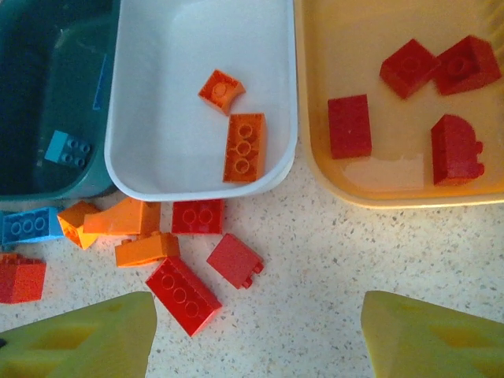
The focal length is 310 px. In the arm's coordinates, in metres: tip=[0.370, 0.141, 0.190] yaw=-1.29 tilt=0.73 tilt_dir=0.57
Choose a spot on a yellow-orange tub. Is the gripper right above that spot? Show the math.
Yellow-orange tub: at (354, 31)
Where the gripper would land: (310, 280)
Offset right in the image ≈ 0.054 m
Offset up in the image ≈ 0.222 m
Image right, in the arm's axes = (cos(yaw), sin(yaw)) = (cos(-1.29), sin(-1.29)) = (0.277, -0.961)
Image up, in the arm's axes = (-sin(yaw), cos(yaw)) = (0.961, 0.277)
Move = offset right × image right + offset up × image up = 0.054 × (0.277, -0.961) + 0.222 × (0.961, 0.277) = (0.228, 0.010) m
New position = tip + move = (0.370, 0.141) + (0.228, 0.010) = (0.598, 0.151) m
Length of the move = √(0.228² + 0.010²) = 0.228 m
Lined up (within 0.02 m)? 0.228 ≥ 0.02, so no
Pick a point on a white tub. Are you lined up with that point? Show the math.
White tub: at (173, 46)
Where the gripper would land: (310, 280)
Offset right in the image ≈ -0.134 m
Offset up in the image ≈ 0.246 m
Image right, in the arm's axes = (cos(yaw), sin(yaw)) = (cos(-1.29), sin(-1.29)) = (0.277, -0.961)
Image up, in the arm's axes = (-sin(yaw), cos(yaw)) = (0.961, 0.277)
Move = offset right × image right + offset up × image up = -0.134 × (0.277, -0.961) + 0.246 × (0.961, 0.277) = (0.199, 0.197) m
New position = tip + move = (0.370, 0.141) + (0.199, 0.197) = (0.569, 0.338) m
Length of the move = √(0.199² + 0.197²) = 0.280 m
Lined up (within 0.02 m)? 0.280 ≥ 0.02, so no
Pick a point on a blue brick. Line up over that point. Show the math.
Blue brick: at (67, 150)
Where the gripper would land: (310, 280)
Offset right in the image ≈ -0.240 m
Offset up in the image ≈ 0.131 m
Image right, in the arm's axes = (cos(yaw), sin(yaw)) = (cos(-1.29), sin(-1.29)) = (0.277, -0.961)
Image up, in the arm's axes = (-sin(yaw), cos(yaw)) = (0.961, 0.277)
Move = offset right × image right + offset up × image up = -0.240 × (0.277, -0.961) + 0.131 × (0.961, 0.277) = (0.059, 0.267) m
New position = tip + move = (0.370, 0.141) + (0.059, 0.267) = (0.429, 0.408) m
Length of the move = √(0.059² + 0.267²) = 0.273 m
Already lined up (within 0.02 m)? 0.273 ≥ 0.02, so no
